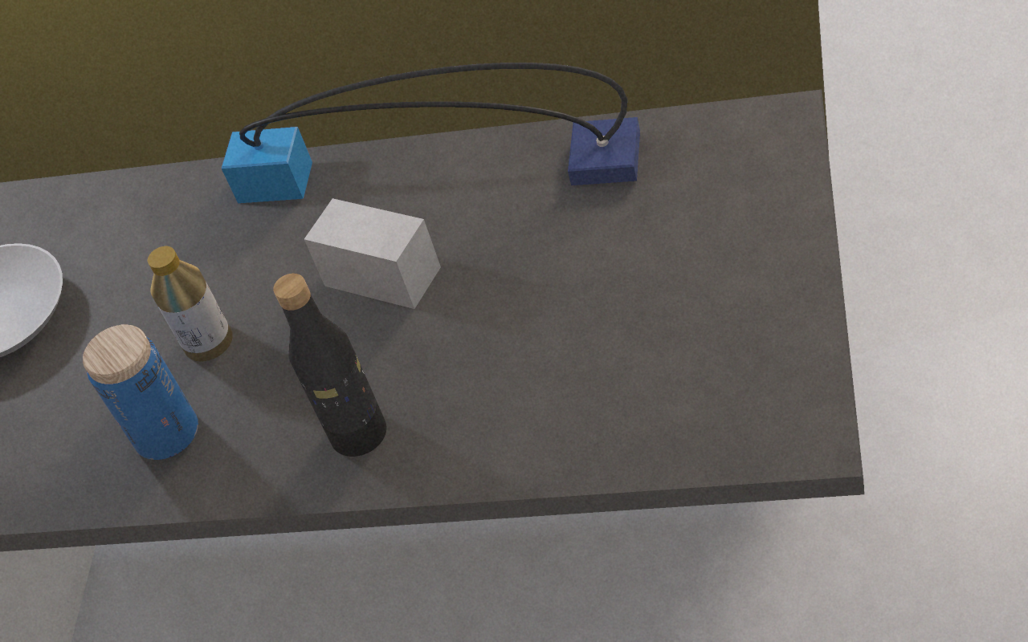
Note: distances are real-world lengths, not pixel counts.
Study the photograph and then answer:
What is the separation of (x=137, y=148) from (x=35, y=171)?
0.17m

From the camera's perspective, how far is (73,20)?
2124 millimetres

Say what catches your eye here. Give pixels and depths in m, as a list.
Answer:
- jar (140, 392): 1.554 m

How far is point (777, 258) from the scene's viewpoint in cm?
164.6

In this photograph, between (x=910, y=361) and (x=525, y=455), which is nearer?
(x=525, y=455)

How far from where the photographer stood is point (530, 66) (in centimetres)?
172.0

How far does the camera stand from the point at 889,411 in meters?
2.51

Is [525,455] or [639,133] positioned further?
[639,133]

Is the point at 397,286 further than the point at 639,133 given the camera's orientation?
No

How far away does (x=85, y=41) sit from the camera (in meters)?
2.15

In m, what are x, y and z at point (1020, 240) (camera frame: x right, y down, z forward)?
(0.861, -0.137, 2.679)

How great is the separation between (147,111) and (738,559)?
1.10 metres

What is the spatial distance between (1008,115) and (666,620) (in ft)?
3.88

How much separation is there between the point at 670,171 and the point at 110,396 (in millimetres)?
655

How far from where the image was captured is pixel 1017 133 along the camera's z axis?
111.64 inches

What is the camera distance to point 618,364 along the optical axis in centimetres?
159.9

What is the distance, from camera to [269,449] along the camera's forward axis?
1619mm

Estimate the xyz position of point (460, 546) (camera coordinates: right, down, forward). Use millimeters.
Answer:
(-85, 360, 2510)
